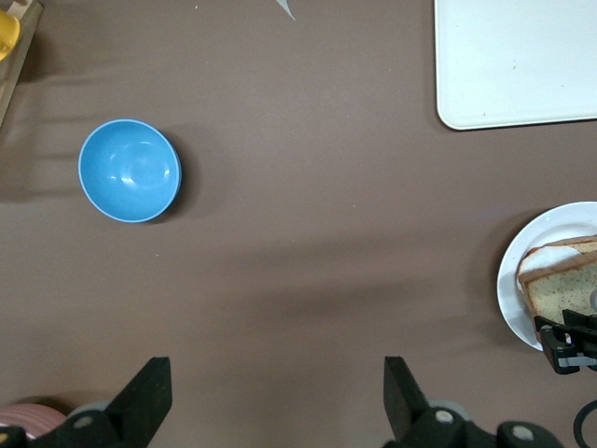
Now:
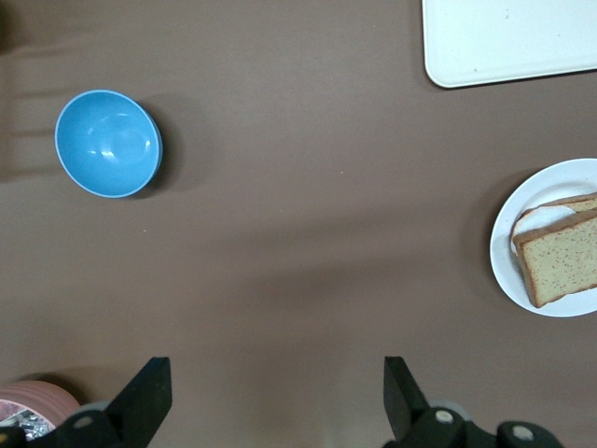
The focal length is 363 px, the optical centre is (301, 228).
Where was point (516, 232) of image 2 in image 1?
[522, 270]
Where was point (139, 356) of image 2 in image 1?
hidden
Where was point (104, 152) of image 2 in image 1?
[123, 178]
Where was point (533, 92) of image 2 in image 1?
[538, 137]
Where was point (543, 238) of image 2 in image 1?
[548, 278]
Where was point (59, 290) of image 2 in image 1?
[67, 311]
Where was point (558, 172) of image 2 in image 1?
[563, 213]
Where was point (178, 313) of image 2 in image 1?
[185, 338]
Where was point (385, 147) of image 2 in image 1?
[397, 183]
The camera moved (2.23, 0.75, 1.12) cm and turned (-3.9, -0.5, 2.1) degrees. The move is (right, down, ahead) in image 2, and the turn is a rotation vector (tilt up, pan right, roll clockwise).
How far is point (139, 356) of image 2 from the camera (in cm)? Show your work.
Same point in image 1: hidden, so can't triangulate
Depth by eye: about 58.5 cm
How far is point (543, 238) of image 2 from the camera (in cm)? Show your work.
Same point in image 1: (548, 278)
Lens distortion: small
With the camera's turn undone = (548, 278) rotated by (3.9, 0.5, -2.1) degrees = (552, 244)
Parallax in x = 552 - 543 = 9 px, too small to triangulate
Depth by eye: about 46.0 cm
